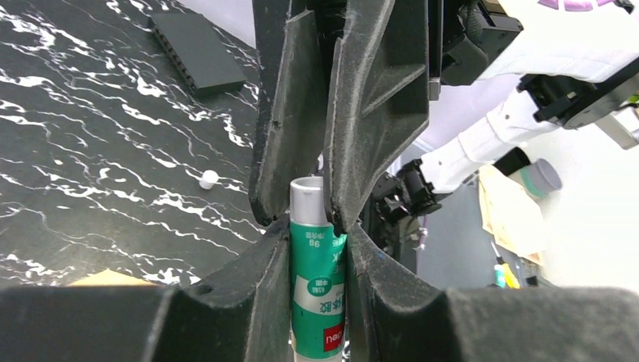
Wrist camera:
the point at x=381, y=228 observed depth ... 26 inches
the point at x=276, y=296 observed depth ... 4 inches
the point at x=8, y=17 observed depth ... 19 inches
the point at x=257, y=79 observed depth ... 27 inches
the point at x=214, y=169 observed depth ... 21 inches
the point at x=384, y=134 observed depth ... 5 inches
